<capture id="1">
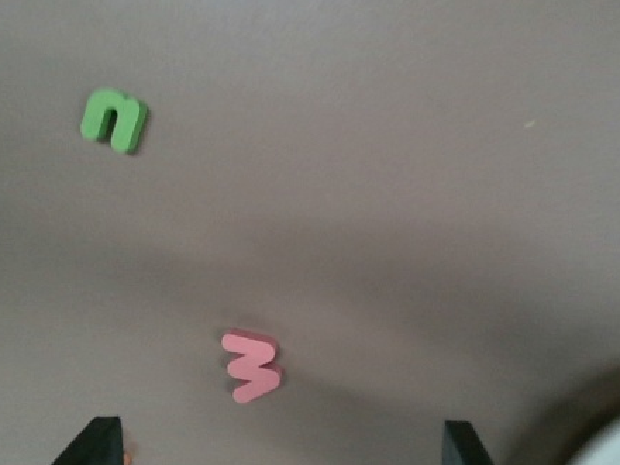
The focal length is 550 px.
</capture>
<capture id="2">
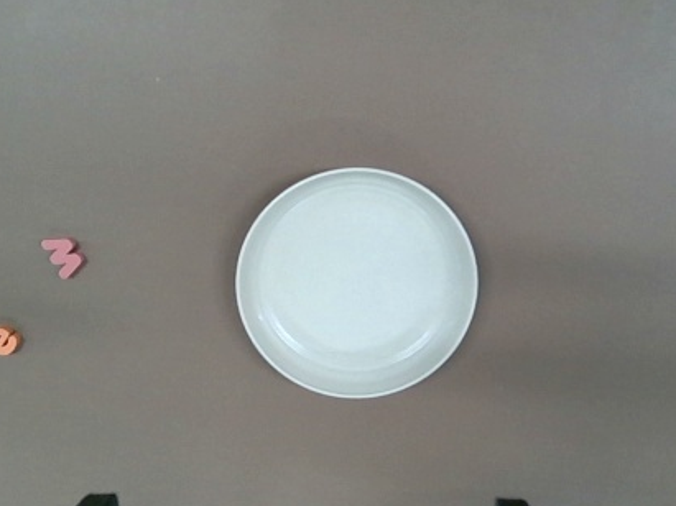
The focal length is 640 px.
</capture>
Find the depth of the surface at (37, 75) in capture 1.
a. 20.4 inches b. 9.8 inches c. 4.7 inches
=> b
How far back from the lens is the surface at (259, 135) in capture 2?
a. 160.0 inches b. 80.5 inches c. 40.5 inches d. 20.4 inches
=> d
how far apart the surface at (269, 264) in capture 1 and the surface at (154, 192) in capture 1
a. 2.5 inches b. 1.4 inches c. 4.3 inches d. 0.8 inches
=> a
